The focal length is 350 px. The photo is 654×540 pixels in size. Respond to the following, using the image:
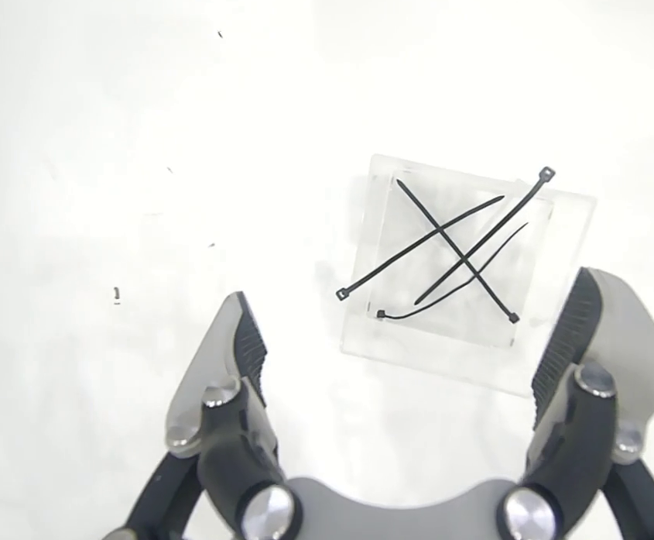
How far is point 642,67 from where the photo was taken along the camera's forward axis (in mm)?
132

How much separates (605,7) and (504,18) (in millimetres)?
45

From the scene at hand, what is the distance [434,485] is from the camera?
8.68 inches

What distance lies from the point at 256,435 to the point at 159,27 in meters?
0.219

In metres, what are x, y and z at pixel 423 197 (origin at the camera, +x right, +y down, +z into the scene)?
(0.054, -0.039, 0.181)

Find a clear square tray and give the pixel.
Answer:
[436,364]

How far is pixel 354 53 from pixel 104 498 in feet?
1.211

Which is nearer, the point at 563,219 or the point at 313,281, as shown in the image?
the point at 563,219

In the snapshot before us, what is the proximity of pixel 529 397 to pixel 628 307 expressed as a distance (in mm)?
140

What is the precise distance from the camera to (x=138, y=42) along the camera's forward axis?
0.707ft

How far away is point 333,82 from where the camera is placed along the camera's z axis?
0.602ft

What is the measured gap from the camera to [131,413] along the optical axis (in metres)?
0.286

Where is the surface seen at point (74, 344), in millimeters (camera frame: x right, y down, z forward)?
(-168, 52, 286)

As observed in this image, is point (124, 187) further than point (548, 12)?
Yes

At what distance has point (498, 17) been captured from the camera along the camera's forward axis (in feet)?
0.491

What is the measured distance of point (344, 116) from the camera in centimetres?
18.5

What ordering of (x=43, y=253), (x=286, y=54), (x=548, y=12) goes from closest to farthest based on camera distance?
(x=548, y=12) < (x=286, y=54) < (x=43, y=253)

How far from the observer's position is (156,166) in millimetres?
231
